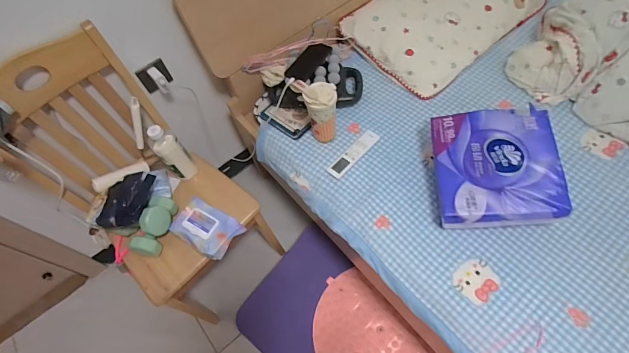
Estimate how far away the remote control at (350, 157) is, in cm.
104.7
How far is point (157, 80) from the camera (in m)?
1.017
